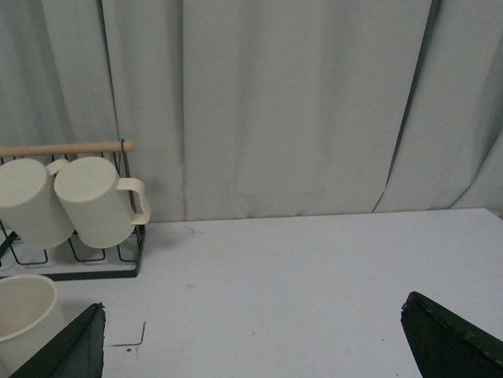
**Question:** Verify: width of the cup at (90,190) > 6.9 cm?
Options: No | Yes
**Answer:** Yes

